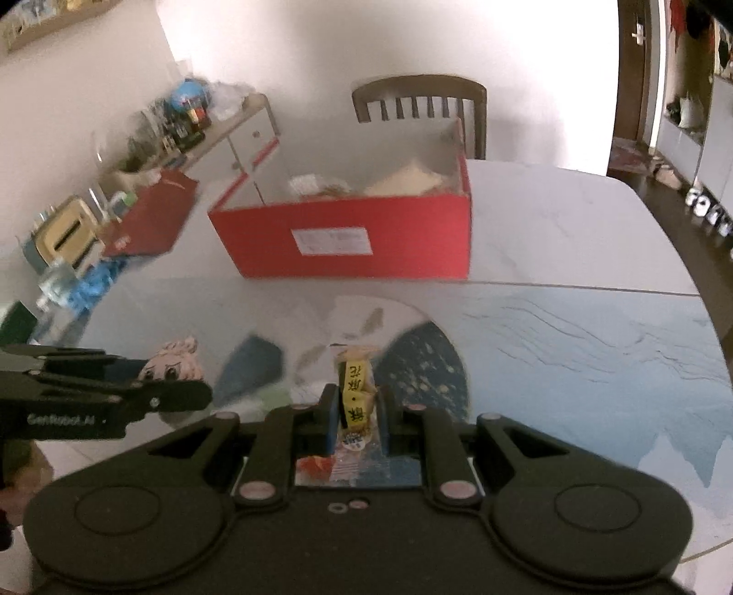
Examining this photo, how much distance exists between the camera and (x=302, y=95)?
106.1 centimetres

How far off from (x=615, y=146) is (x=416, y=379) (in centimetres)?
284.4

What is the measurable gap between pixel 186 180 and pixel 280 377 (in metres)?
0.55

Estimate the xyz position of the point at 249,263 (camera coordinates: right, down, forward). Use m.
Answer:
(-0.135, -0.061, 0.401)

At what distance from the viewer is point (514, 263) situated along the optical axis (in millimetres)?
353

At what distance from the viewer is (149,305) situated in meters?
0.44

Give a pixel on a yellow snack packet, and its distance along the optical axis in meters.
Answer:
(355, 394), 0.133 meters

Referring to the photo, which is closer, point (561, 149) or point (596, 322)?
point (596, 322)

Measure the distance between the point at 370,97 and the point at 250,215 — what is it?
0.91 m

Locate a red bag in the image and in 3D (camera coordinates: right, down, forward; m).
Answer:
(151, 215), at (-0.401, -0.187, 0.551)

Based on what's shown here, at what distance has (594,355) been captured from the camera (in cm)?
26.2

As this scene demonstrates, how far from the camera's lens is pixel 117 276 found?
1.721 ft

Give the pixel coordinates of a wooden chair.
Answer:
[422,85]

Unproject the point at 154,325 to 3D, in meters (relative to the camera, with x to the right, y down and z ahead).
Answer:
(-0.283, 0.018, 0.409)

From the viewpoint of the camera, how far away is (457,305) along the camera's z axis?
0.33m

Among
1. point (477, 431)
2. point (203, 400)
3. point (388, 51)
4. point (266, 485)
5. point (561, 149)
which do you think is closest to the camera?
point (266, 485)

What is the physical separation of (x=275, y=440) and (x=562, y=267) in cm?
36.8

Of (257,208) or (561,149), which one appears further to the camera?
(561,149)

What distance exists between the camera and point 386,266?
35.9 cm

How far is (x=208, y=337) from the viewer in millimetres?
374
